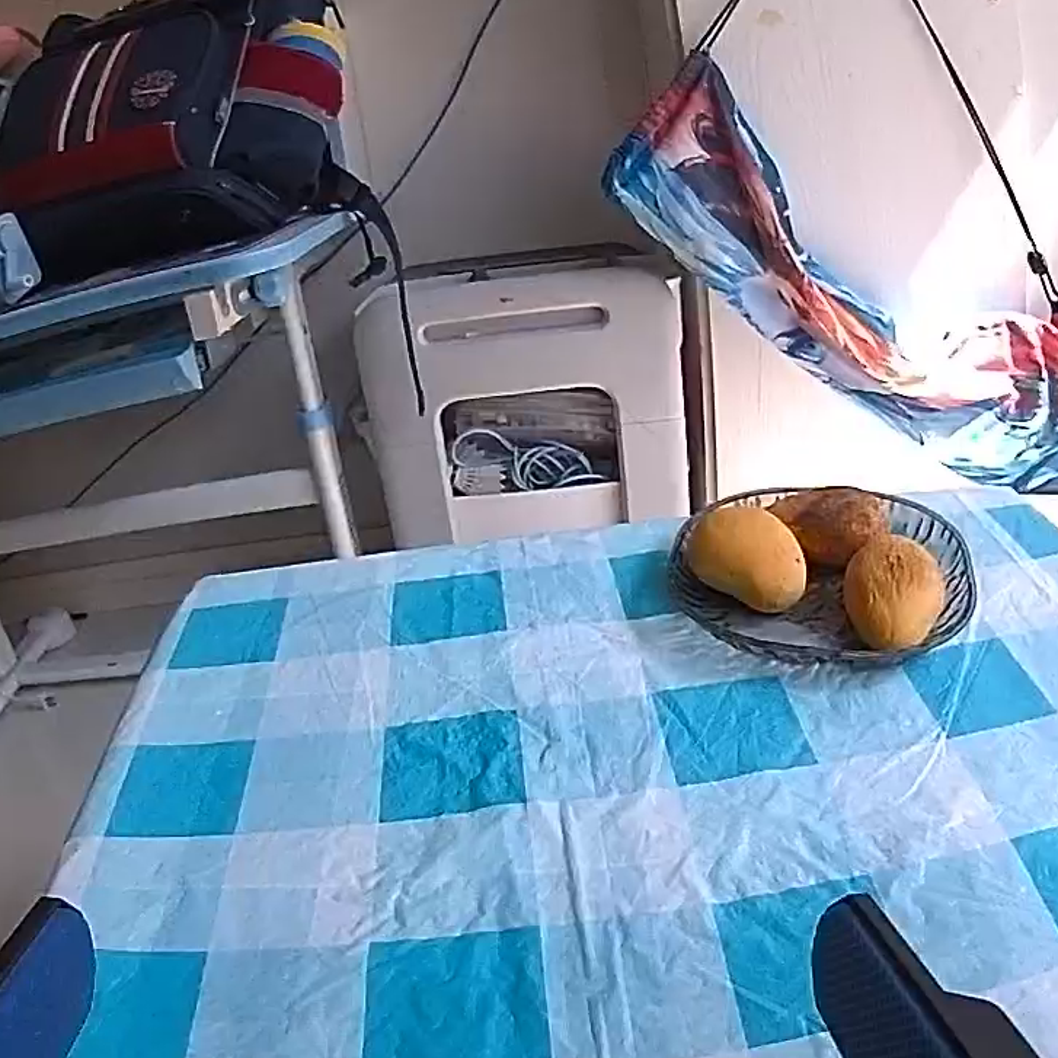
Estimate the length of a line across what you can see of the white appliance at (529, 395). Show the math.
Actual size ≈ 34.6 cm
Edges: (368, 408), (680, 384)
Apparent size = sqrt((680 - 368)^2 + (408 - 384)^2) = 313 px
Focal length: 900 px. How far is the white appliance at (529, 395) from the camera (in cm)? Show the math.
Distance = focal length * actual size / apparent size = 900 * 34.6 / 313 = 99.5 cm
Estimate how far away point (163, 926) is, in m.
0.29
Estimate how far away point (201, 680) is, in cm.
41.5
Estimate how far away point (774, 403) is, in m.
0.94
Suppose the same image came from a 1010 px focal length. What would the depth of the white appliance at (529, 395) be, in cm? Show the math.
Distance = focal length * actual size / apparent size = 1010 * 34.6 / 313 = 111.6 cm
